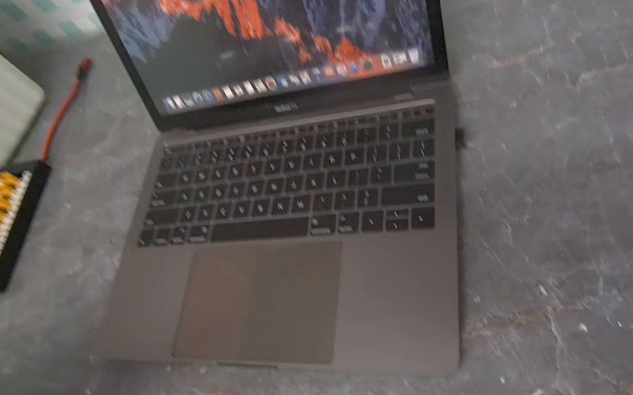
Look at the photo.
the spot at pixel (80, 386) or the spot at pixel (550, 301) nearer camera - The spot at pixel (550, 301)
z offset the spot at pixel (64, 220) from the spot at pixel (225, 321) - 15.0 cm
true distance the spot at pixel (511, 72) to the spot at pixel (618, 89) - 7.8 cm
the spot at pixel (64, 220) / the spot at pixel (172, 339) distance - 22.0 cm
